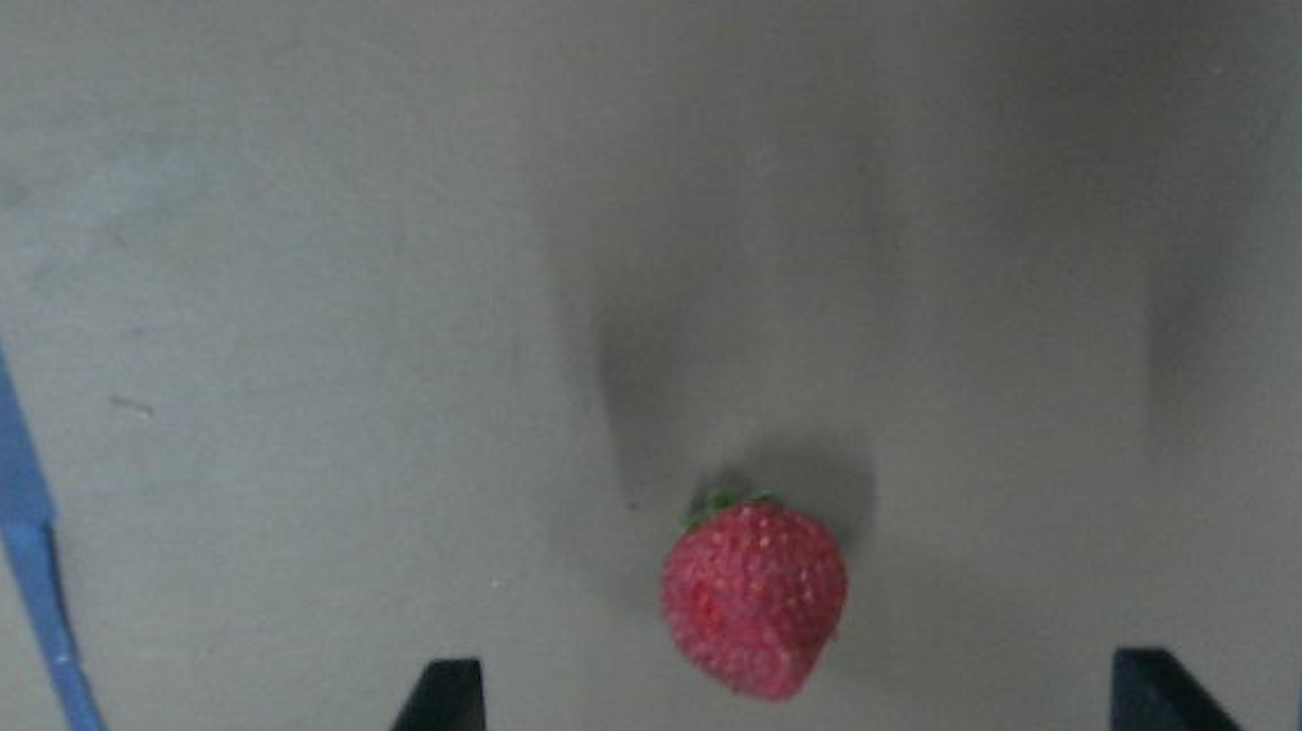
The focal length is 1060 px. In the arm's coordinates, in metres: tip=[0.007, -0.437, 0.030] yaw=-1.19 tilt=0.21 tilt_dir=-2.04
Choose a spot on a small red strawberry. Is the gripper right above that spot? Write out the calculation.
Small red strawberry: pixel (756, 581)
Spot straight below the gripper: (783, 655)
Gap right in the picture ≈ -0.004 m
Gap up in the picture ≈ 0.010 m
Picture right, in the arm's axes = (cos(yaw), sin(yaw)) = (cos(-1.19), sin(-1.19)) = (0.372, -0.928)
Picture up, in the arm's axes = (-sin(yaw), cos(yaw)) = (0.928, 0.372)
Move = gap right × picture right + gap up × picture up = -0.004 × (0.372, -0.928) + 0.010 × (0.928, 0.372) = (0.008, 0.007) m
Goal = tip + move = (0.007, -0.437) + (0.008, 0.007) = (0.015, -0.430) m
Length of the move = √(0.008² + 0.007²) = 0.011 m
Lined up (within 0.02 m)? 0.011 < 0.02, so yes
